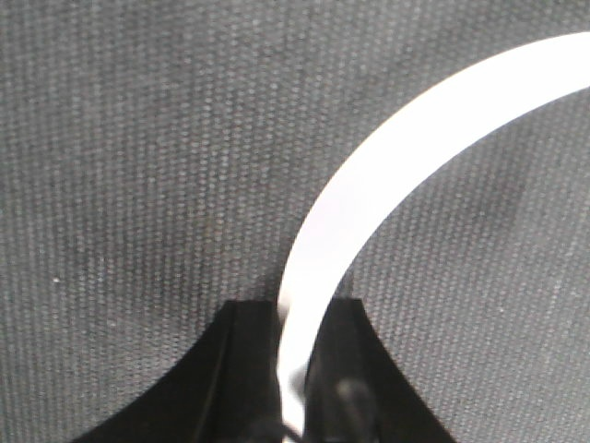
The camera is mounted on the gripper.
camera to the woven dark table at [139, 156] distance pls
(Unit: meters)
It's about 0.114 meters away.
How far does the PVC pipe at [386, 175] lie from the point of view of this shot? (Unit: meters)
Close to 0.091 meters.
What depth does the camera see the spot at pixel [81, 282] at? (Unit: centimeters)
It's about 12.6 centimeters away.
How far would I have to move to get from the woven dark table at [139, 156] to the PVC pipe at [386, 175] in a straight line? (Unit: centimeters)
Best guess: 6.1 centimeters.
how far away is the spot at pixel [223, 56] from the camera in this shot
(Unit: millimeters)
I'd estimate 103 millimeters.
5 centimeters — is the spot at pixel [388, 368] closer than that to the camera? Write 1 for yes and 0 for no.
0
